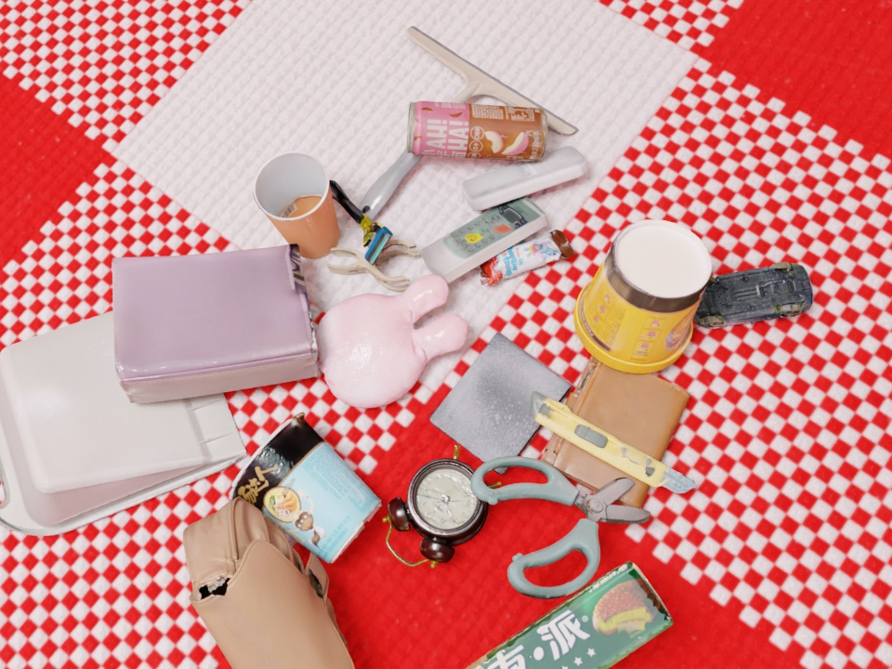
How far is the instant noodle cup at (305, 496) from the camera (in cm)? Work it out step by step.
Endpoints: (257, 450), (361, 530)
Physical size ≈ 12.8 cm
Size in pixels = √((361 - 257)² + (530 - 450)²) = 131 px
Focal length ≈ 850 px
Depth = focal length · physical size / size in pixels = 850 · 12.8 / 131 = 83.1 cm
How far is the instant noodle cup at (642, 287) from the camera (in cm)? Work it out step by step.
Endpoints: (681, 223), (609, 367)
Physical size ≈ 15.6 cm
Size in pixels = √((681 - 609)² + (367 - 223)²) = 161 px
Depth = focal length · physical size / size in pixels = 850 · 15.6 / 161 = 82.4 cm
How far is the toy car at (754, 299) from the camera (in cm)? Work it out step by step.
Endpoints: (695, 313), (813, 296)
Physical size ≈ 12.1 cm
Size in pixels = √((813 - 695)² + (313 - 296)²) = 119 px
Depth = focal length · physical size / size in pixels = 850 · 12.1 / 119 = 86.4 cm
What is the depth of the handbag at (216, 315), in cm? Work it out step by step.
Endpoints: (113, 326), (313, 326)
Physical size ≈ 20.7 cm
Size in pixels = 313 - 113 = 200 px
Depth = focal length · physical size / size in pixels = 850 · 20.7 / 200 = 88.0 cm
